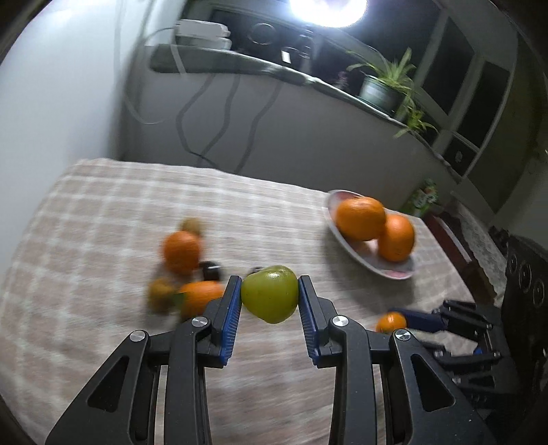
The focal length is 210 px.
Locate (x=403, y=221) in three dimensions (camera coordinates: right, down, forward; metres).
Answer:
(0.194, -0.008, 0.263)

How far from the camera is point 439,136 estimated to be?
1452 millimetres

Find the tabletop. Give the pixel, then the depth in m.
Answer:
(103, 212), 0.186 m

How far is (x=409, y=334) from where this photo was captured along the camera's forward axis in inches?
2.47

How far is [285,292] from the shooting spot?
106 mm

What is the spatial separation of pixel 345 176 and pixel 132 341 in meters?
0.77

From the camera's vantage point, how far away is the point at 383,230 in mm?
260

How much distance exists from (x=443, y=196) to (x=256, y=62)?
1.16 m

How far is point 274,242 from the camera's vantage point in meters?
0.25

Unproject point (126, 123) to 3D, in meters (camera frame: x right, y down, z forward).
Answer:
(-0.399, -0.289, 0.430)

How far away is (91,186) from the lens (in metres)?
0.20

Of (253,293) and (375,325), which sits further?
(375,325)

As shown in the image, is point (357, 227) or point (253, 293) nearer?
point (253, 293)

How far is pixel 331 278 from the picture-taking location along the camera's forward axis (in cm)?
23.6

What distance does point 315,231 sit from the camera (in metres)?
0.29

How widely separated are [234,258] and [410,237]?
0.24 metres

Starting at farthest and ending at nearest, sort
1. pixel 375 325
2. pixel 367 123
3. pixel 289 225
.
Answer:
pixel 367 123
pixel 289 225
pixel 375 325

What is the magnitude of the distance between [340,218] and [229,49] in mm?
527

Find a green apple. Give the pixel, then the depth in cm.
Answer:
(270, 293), 10.5 cm
